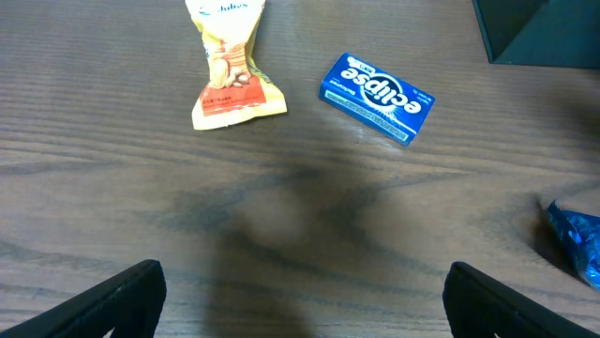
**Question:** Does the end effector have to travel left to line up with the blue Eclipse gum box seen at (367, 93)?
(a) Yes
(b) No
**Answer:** (b) No

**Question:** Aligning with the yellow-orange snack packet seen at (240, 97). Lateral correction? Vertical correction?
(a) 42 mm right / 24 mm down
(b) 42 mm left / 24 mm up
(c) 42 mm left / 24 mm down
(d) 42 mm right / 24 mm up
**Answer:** (b) 42 mm left / 24 mm up

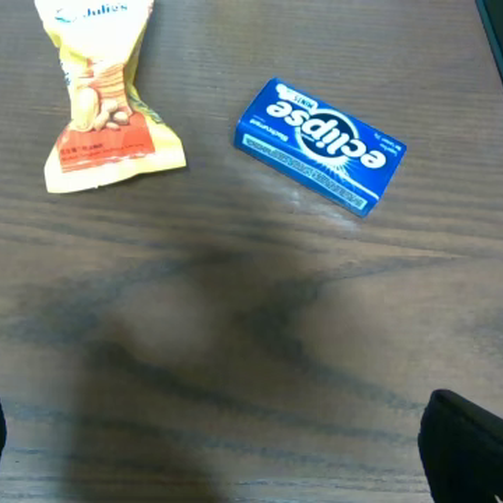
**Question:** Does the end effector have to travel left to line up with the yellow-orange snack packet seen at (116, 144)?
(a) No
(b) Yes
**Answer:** (b) Yes

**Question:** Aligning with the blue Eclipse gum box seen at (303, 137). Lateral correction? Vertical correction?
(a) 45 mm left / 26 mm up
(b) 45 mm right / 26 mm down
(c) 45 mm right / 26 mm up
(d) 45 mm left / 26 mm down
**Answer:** (c) 45 mm right / 26 mm up

